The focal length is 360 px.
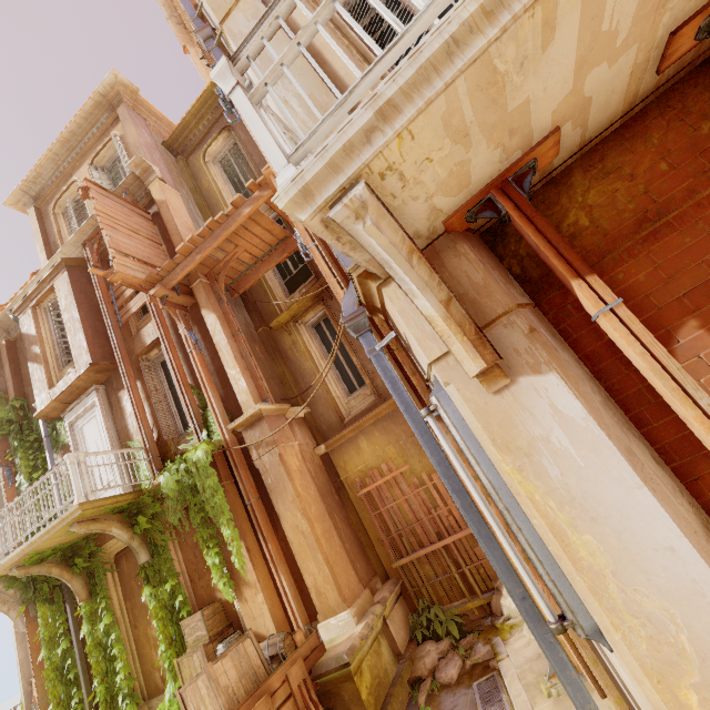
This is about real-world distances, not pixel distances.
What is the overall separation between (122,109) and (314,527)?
45.9ft

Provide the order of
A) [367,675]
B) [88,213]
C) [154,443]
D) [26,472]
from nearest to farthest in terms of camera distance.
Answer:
[367,675]
[154,443]
[26,472]
[88,213]

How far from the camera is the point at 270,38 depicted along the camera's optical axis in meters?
2.09

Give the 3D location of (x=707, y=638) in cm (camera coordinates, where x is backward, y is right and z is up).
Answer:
(-175, 173, -140)

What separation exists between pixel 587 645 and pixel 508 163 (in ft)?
10.7

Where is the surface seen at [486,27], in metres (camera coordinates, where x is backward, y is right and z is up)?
(-1.42, 0.52, 1.31)

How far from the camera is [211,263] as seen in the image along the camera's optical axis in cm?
909

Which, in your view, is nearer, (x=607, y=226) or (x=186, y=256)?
(x=607, y=226)

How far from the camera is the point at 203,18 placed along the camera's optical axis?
17.0 feet

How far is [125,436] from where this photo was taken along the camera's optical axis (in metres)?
9.73

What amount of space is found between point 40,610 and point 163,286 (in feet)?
29.6

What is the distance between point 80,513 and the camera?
23.5ft

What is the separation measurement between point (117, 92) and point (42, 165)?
12.4 feet

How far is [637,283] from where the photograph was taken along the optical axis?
232cm

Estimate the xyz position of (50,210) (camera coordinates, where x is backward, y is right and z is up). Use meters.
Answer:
(-12.72, -10.91, 5.19)

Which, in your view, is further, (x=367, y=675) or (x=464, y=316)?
(x=367, y=675)

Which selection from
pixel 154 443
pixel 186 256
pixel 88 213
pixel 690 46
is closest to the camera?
pixel 690 46

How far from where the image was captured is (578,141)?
2.37 m

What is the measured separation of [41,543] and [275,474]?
5.31 metres

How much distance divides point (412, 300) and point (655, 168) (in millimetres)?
1828

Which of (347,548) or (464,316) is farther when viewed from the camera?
(347,548)

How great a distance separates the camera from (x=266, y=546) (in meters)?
7.21

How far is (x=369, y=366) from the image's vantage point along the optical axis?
885cm
